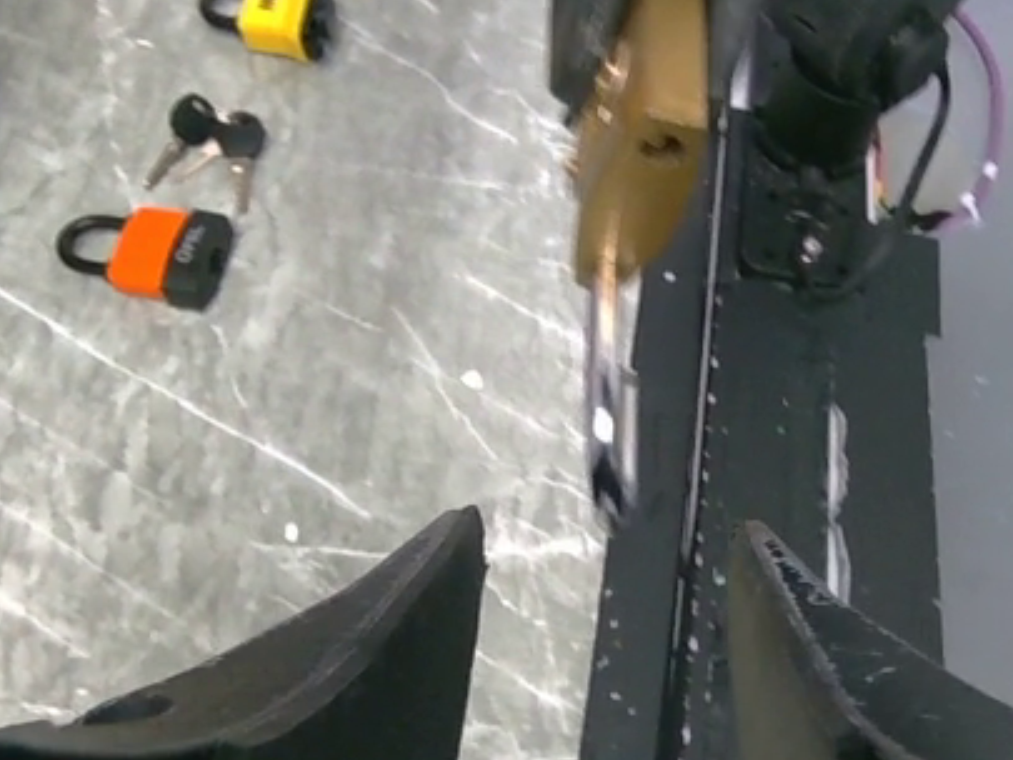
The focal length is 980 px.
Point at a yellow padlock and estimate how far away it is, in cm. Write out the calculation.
Pixel: (283, 16)
Edge pixels: (201, 13), (333, 13)
Size in pixels = 333 - 201 = 132 px
Actual size ~ 7.2 cm
Depth = focal length * actual size / size in pixels = 980 * 7.2 / 132 = 53.5 cm
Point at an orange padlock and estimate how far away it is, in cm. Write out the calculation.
Pixel: (173, 253)
Edge pixels: (66, 227), (226, 267)
Size in pixels = sqrt((226 - 66)**2 + (267 - 227)**2) = 165 px
Actual size ~ 7.9 cm
Depth = focal length * actual size / size in pixels = 980 * 7.9 / 165 = 46.9 cm
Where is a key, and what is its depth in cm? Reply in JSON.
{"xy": [193, 118], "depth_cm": 48.1}
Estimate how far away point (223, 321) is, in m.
0.452
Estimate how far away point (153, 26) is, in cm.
52.1
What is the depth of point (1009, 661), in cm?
44.4
